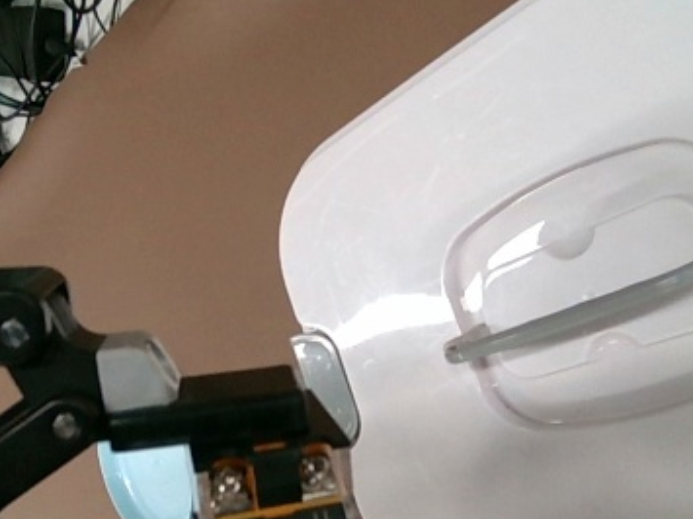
i need the depth for the spot at pixel 354,73
A rough figure will do. Say it as you would aloud.
twenty-two inches
Tell me if the spot at pixel 455,184 is farther away than the spot at pixel 262,184. Yes or no?
no
What's the distance to the spot at pixel 211,67 from the camera position? A rough figure will do. Say it as you would aloud.
twenty-seven inches
